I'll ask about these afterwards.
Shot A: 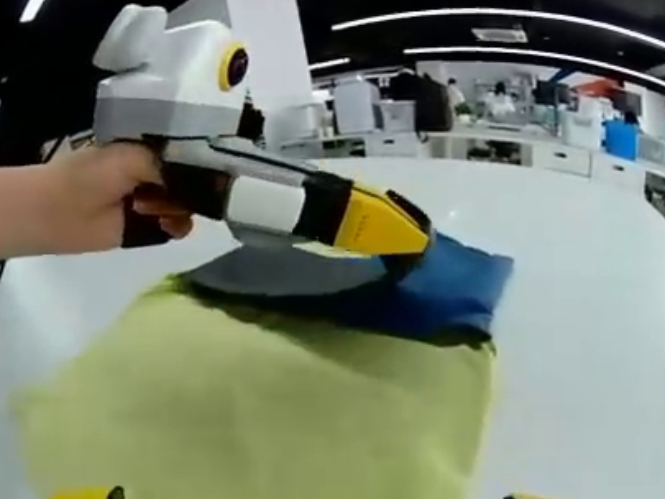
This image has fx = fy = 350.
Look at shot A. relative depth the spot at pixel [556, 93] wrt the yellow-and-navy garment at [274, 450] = 4.08 m
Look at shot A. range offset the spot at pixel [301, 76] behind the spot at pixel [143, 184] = 3.14 m
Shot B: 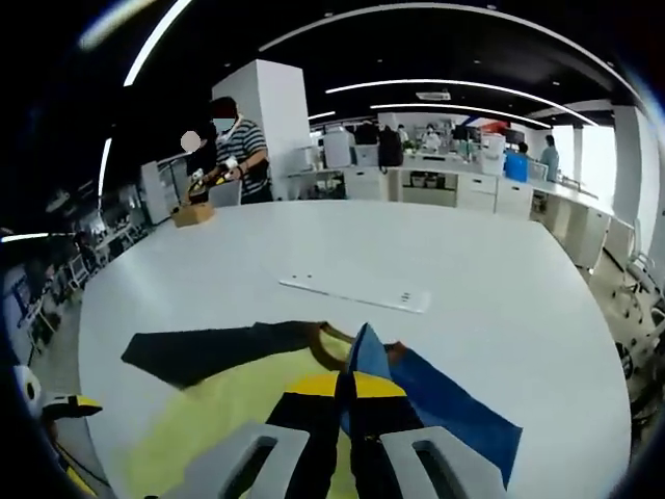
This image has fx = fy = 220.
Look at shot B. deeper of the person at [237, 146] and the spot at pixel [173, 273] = the person at [237, 146]
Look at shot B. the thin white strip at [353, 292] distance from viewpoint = 0.41 m
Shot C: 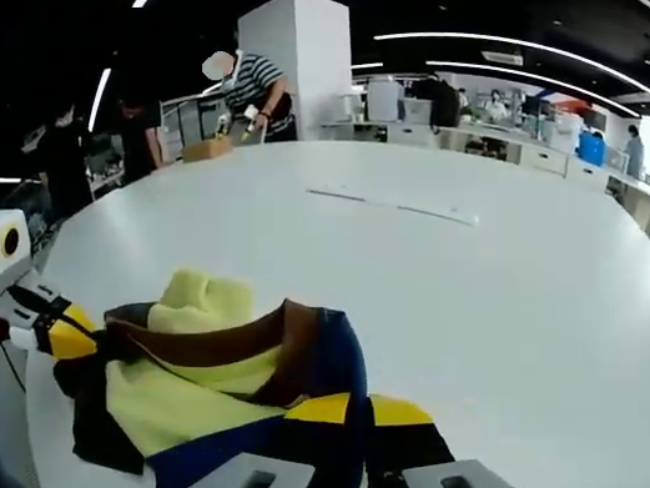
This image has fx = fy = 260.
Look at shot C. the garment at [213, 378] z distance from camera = 0.12 m
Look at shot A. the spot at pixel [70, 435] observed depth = 0.17 m
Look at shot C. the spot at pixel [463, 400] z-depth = 0.12 m
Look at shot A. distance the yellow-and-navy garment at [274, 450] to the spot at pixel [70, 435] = 0.16 m
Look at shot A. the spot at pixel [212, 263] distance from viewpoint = 0.41 m
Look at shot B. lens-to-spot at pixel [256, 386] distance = 0.24 m
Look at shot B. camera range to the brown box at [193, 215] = 1.08 m
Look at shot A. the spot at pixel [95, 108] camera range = 0.13 m
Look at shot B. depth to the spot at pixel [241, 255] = 0.62 m
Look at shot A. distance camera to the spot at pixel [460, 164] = 0.90 m
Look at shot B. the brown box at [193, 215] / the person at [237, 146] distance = 0.57 m
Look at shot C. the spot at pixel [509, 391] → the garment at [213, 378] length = 0.18 m
